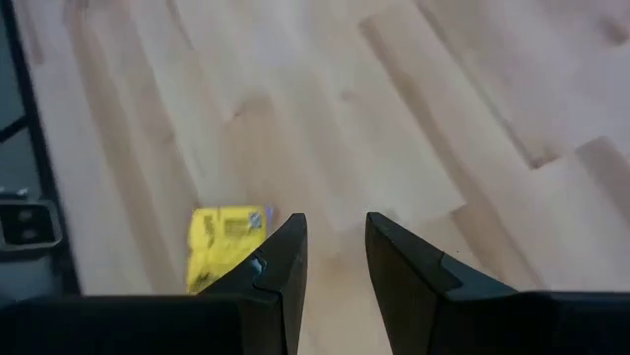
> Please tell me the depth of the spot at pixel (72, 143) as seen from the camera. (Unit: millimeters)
315mm
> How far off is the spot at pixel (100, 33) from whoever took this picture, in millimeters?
329mm
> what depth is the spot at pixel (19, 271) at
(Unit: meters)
0.294m
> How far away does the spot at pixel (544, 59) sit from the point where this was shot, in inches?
8.1in
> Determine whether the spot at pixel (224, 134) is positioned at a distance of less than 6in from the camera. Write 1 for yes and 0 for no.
0
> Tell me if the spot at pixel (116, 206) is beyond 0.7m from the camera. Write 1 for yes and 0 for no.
0
